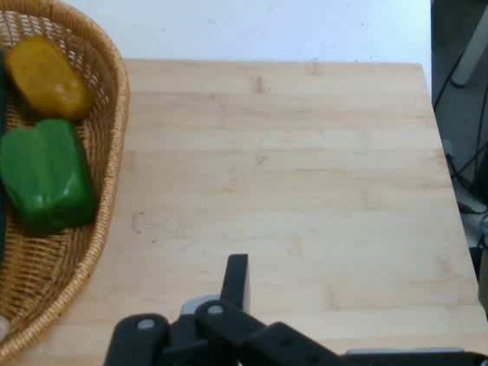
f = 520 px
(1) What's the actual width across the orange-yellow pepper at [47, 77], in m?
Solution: 0.052 metres, roughly.
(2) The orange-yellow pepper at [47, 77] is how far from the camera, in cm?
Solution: About 47.1 centimetres from the camera.
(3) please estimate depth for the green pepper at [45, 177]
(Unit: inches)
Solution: I'd say 16.1 inches.
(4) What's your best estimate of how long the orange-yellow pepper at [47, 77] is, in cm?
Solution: Roughly 8.8 centimetres.
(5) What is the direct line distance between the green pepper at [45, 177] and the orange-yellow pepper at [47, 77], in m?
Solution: Looks like 0.114 metres.
